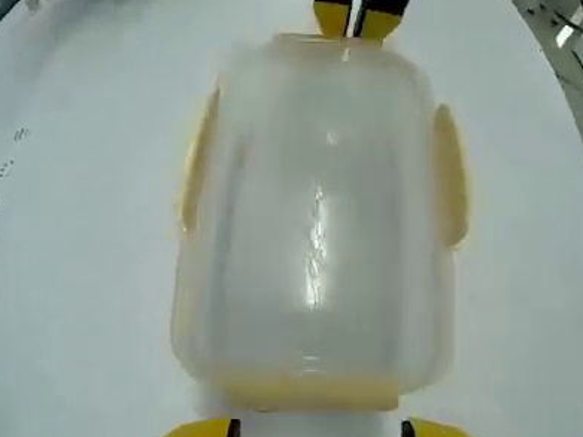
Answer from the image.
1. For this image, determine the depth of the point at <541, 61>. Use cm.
Around 27.6 centimetres
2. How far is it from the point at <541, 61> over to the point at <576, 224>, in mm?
Around 240 millimetres
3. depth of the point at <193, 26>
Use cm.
Around 27.9 centimetres
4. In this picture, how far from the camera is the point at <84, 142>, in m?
Around 0.230 metres
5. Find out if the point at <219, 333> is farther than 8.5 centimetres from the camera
Yes
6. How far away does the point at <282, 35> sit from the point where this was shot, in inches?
Around 10.4 inches
